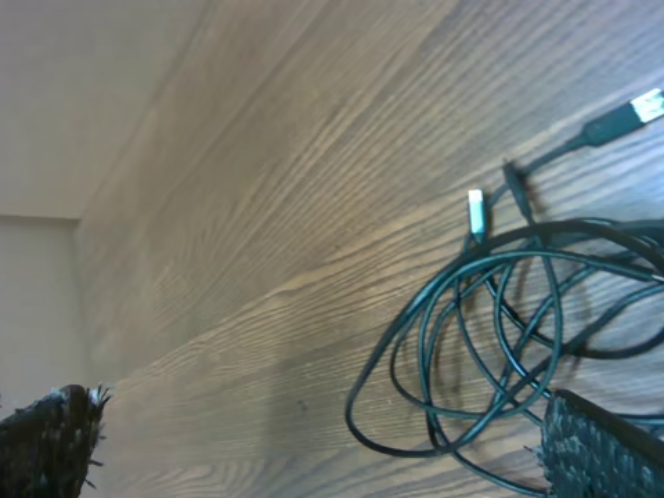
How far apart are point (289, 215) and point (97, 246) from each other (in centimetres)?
63.2

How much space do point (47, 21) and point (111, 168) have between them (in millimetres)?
336

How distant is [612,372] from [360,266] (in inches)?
7.67

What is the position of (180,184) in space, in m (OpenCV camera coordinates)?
(-0.212, -0.090, 0.625)

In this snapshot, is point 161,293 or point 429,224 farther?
point 161,293

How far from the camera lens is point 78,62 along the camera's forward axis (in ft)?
1.943

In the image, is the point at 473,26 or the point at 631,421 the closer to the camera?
the point at 631,421

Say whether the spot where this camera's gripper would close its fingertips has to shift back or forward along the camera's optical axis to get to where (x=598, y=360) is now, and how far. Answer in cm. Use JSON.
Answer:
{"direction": "forward", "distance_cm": 15.8}

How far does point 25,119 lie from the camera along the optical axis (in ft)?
2.186

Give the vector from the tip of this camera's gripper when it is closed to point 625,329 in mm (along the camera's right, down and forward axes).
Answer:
(160, 9, 148)

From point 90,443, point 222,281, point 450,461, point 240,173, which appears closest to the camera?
point 90,443

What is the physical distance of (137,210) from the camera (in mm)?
743

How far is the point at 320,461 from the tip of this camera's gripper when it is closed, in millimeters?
369

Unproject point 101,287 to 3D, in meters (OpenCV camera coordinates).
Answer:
(-0.459, 0.076, 0.886)

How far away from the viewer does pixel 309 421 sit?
434mm

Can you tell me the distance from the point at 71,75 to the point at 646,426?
0.726m

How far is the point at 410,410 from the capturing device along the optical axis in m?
0.348

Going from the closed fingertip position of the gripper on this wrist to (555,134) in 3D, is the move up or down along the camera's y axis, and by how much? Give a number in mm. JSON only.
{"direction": "up", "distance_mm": 102}

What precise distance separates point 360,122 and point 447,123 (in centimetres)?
8.6

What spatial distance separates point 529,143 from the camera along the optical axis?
278 mm

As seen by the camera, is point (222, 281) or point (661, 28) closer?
point (661, 28)

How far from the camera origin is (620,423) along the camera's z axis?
77 mm

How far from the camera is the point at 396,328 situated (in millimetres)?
352

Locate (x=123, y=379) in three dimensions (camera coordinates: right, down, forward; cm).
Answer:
(-37.9, 23.8, 80.9)

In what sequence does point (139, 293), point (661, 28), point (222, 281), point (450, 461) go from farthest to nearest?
point (139, 293), point (222, 281), point (450, 461), point (661, 28)

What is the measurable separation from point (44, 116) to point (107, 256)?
28.8 cm

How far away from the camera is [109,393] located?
86.1 cm
